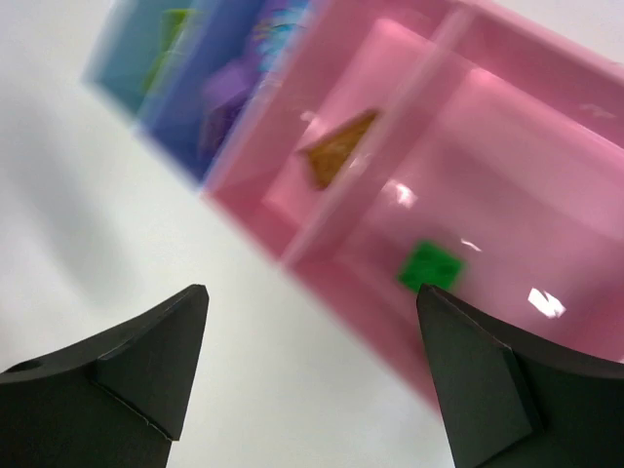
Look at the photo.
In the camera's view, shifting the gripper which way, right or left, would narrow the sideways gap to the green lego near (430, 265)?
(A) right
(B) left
A
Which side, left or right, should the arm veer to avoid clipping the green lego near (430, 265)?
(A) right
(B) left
B
